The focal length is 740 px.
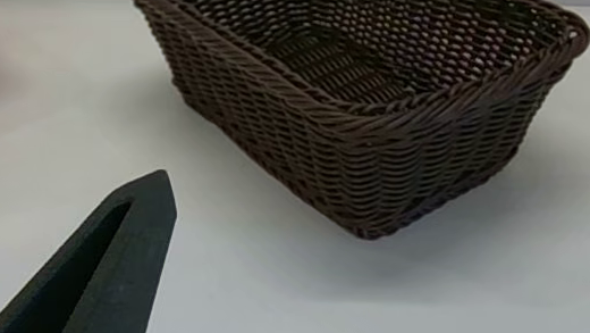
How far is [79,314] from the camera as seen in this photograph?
92mm

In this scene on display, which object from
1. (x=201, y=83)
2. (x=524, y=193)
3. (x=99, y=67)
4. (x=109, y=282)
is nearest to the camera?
(x=109, y=282)

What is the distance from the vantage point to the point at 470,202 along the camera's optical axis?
43.7cm

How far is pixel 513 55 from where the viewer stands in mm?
465

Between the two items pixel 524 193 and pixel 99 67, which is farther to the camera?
pixel 99 67

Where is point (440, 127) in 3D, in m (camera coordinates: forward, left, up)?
(0.368, -0.075, 0.019)

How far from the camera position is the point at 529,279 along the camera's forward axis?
1.249 ft

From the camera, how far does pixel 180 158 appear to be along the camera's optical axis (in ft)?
1.65

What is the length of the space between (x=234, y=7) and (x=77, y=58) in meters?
0.14

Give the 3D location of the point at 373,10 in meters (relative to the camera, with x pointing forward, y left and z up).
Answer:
(0.573, -0.063, 0.119)

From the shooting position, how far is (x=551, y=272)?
384 millimetres

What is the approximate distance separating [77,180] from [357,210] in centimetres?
19.5

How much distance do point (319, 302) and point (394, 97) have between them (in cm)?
20.6

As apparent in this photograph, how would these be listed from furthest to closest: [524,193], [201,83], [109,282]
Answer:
[201,83]
[524,193]
[109,282]

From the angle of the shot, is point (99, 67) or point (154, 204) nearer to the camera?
point (154, 204)

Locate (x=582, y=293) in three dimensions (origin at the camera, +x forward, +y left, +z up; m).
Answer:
(0.369, -0.152, -0.067)

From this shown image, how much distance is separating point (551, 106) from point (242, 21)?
246 mm

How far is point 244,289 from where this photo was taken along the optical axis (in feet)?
1.30

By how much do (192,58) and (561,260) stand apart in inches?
10.52

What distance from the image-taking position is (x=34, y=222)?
461 mm

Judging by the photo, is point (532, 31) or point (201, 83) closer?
point (532, 31)

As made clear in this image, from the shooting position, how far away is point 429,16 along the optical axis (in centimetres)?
52.4

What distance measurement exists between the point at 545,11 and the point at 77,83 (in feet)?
1.17
